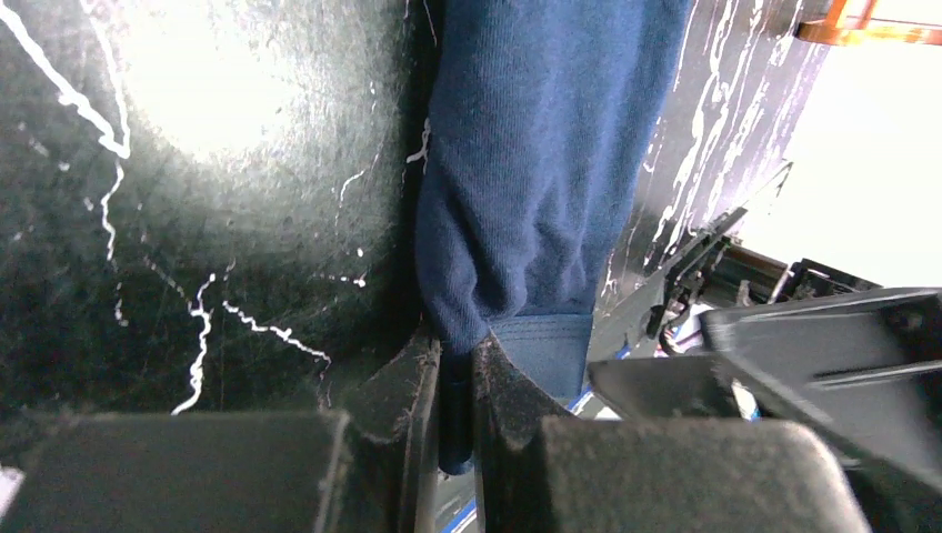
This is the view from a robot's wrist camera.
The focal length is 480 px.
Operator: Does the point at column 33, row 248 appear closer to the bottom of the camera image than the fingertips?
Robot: No
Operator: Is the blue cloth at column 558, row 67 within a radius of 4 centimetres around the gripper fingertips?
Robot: No
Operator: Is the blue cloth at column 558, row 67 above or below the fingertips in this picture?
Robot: Above
